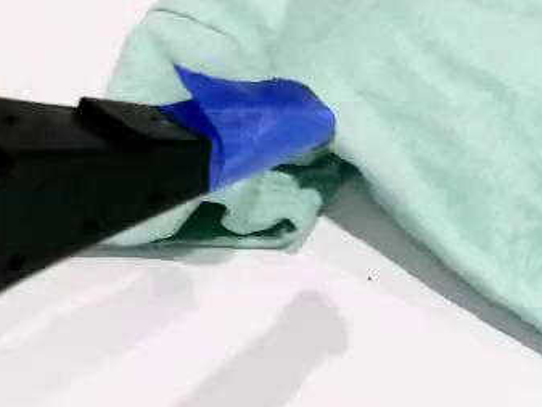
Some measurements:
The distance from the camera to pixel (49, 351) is sixteen centimetres.
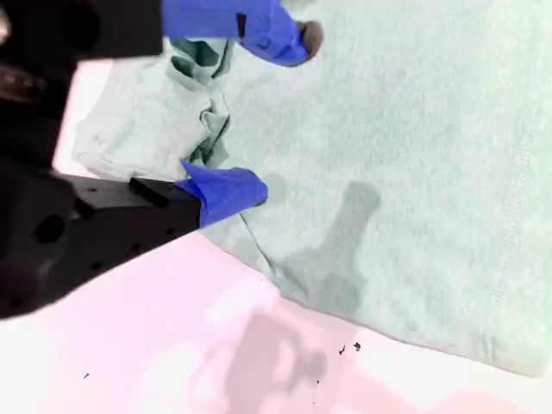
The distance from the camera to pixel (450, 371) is thirteen centimetres.
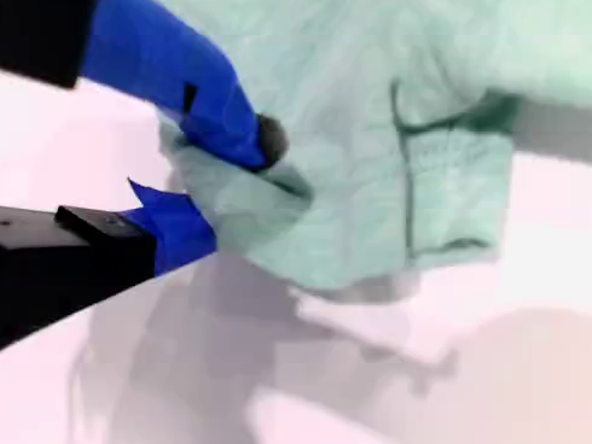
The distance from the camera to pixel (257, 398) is eleven centimetres.
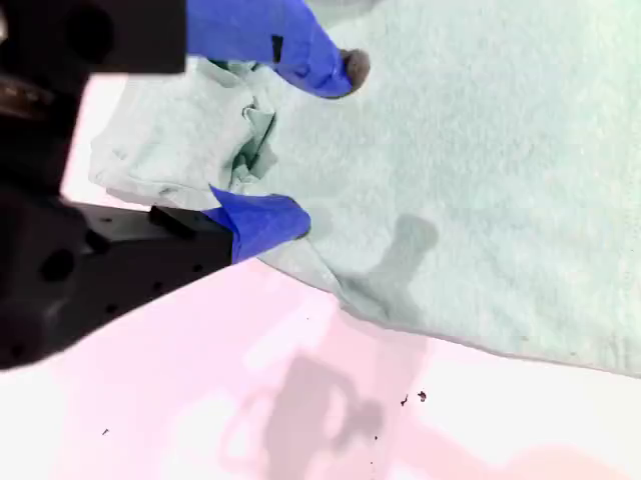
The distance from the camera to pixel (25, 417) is twenty-seven centimetres.
